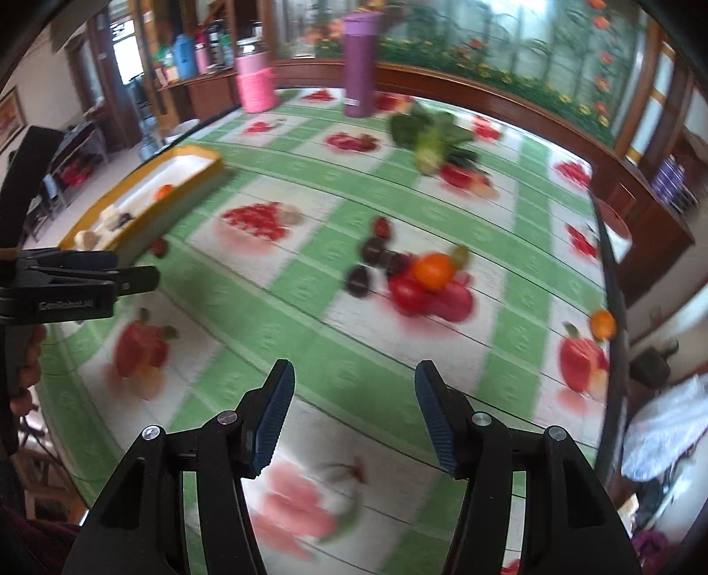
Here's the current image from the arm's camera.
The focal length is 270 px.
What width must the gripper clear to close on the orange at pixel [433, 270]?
1.2 in
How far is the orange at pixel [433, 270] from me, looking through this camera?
8.3 in
